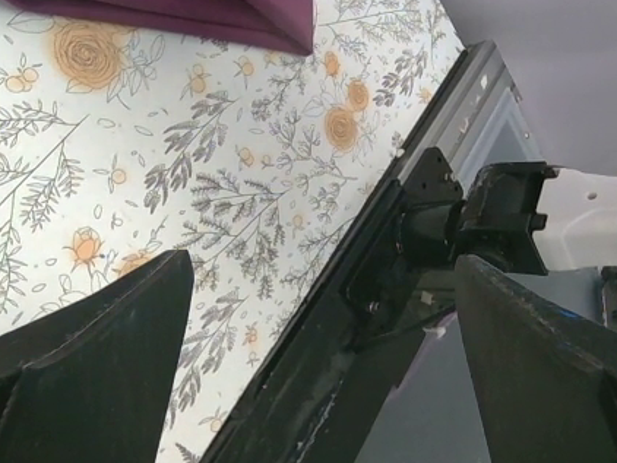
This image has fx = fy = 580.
farther from lens, the spot at pixel column 287, row 446 or the spot at pixel column 455, row 365	The spot at pixel column 455, row 365.
more distant: the spot at pixel column 363, row 98 or the spot at pixel column 611, row 165	The spot at pixel column 611, row 165.
the spot at pixel column 402, row 234 distance from viewpoint	0.52 m.
